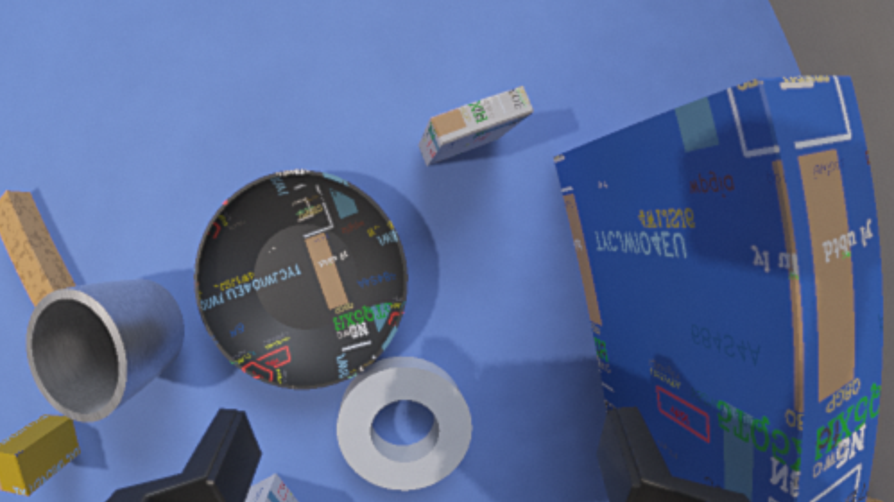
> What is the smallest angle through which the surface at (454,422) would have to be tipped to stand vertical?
approximately 90°
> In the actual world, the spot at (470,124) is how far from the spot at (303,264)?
approximately 10.0 cm
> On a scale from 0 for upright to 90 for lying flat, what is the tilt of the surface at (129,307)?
approximately 1°
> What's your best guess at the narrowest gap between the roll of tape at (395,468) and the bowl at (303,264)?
approximately 0.6 cm
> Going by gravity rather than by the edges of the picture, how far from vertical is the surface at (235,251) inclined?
approximately 56°
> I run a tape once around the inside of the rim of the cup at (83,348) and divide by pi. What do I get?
approximately 4.6 cm
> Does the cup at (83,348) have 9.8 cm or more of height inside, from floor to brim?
no
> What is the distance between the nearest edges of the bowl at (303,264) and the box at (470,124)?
approximately 2.9 cm
